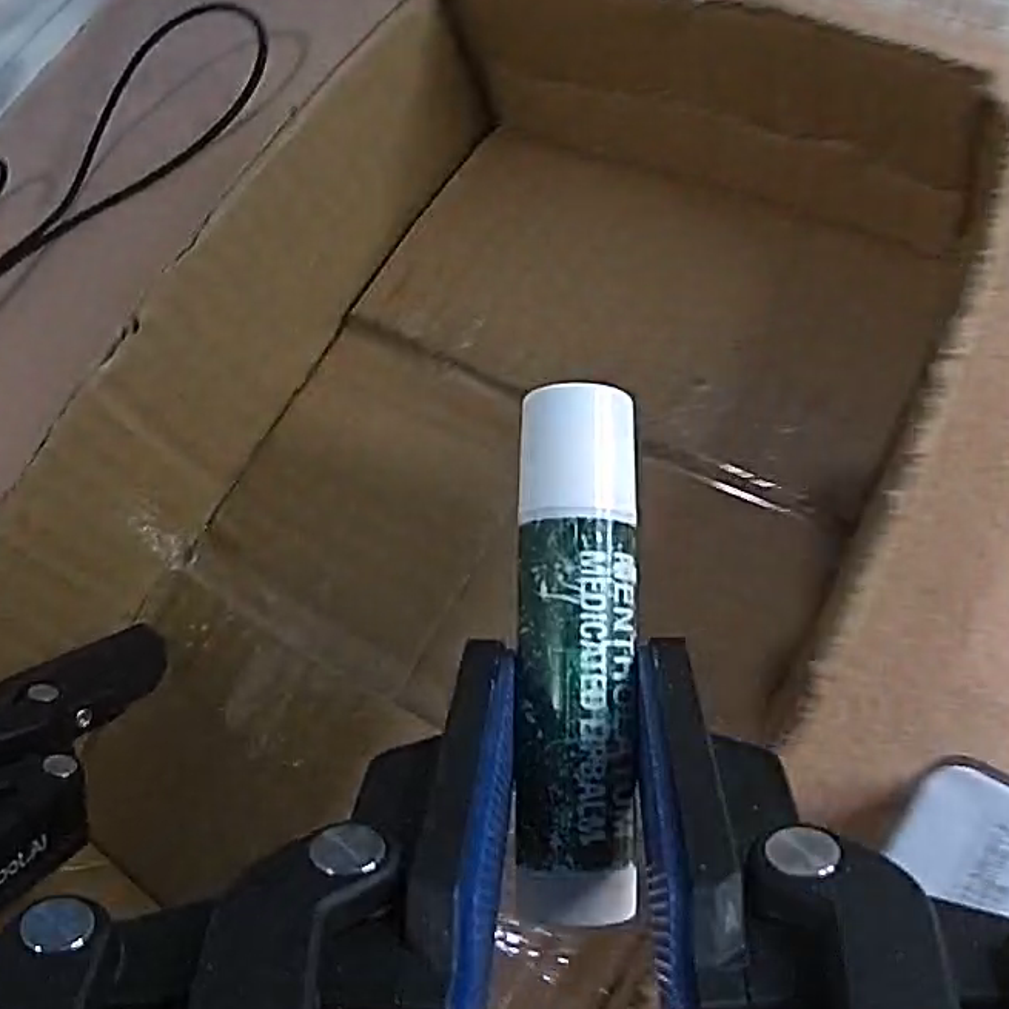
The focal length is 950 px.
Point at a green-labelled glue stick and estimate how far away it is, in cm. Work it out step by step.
Pixel: (572, 429)
Edges: (516, 654), (633, 654)
Size in the image = 633 - 516 = 117 px
Actual size ≈ 1.5 cm
Distance from the camera = focal length * actual size / size in the image = 950 * 1.5 / 117 = 12.2 cm
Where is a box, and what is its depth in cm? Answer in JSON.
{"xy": [726, 213], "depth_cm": 26.1}
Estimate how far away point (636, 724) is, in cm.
11.6
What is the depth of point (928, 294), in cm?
23.4
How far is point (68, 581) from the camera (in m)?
0.212
